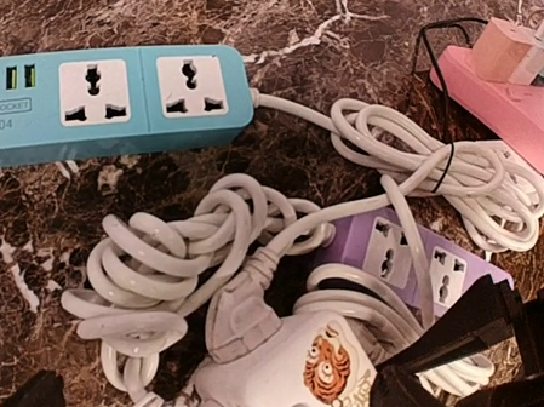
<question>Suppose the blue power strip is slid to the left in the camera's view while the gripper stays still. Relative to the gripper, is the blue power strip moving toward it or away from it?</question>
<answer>Away from it</answer>
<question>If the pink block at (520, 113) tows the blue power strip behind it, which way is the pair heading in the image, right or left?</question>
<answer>Right</answer>
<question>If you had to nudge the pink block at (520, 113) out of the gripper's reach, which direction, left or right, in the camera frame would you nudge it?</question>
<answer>Right</answer>
